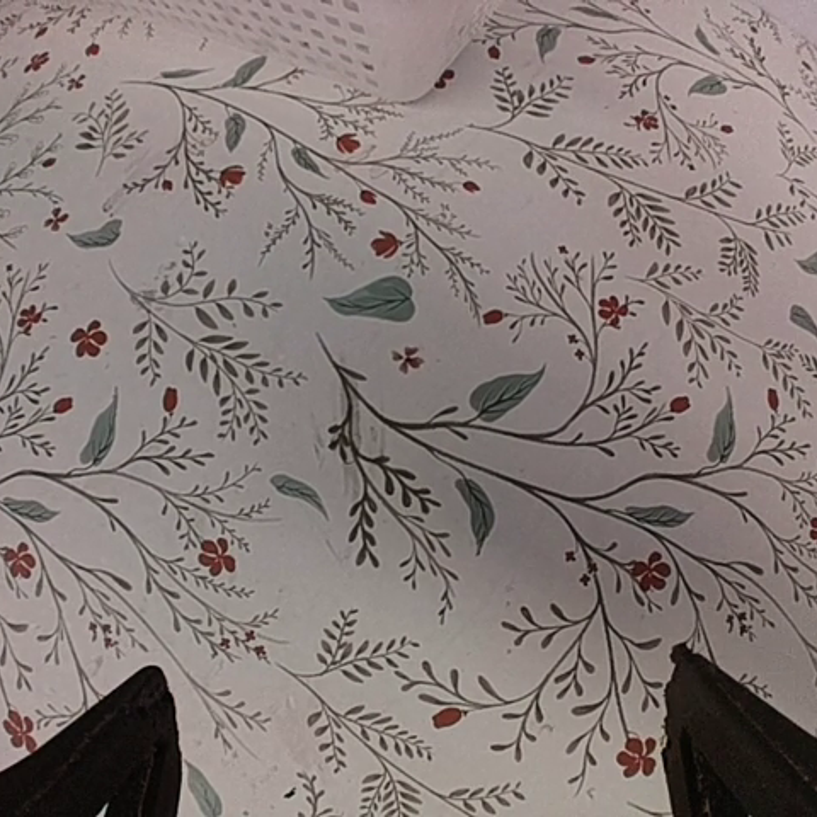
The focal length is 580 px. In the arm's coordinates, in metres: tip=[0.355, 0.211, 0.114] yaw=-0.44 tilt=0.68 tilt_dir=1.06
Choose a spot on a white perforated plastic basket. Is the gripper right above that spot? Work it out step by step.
White perforated plastic basket: pixel (387, 46)
Going straight down, the gripper lands at: (403, 623)
Gap right in the picture ≈ -0.006 m
Gap up in the picture ≈ 0.205 m
Picture right, in the arm's axes = (cos(yaw), sin(yaw)) = (cos(-0.44), sin(-0.44)) = (0.905, -0.426)
Picture up, in the arm's axes = (-sin(yaw), cos(yaw)) = (0.426, 0.905)
Move = gap right × picture right + gap up × picture up = -0.006 × (0.905, -0.426) + 0.205 × (0.426, 0.905) = (0.082, 0.188) m
New position = tip + move = (0.355, 0.211) + (0.082, 0.188) = (0.437, 0.399) m
Length of the move = √(0.082² + 0.188²) = 0.205 m
Lined up (within 0.02 m)? 0.205 ≥ 0.02, so no
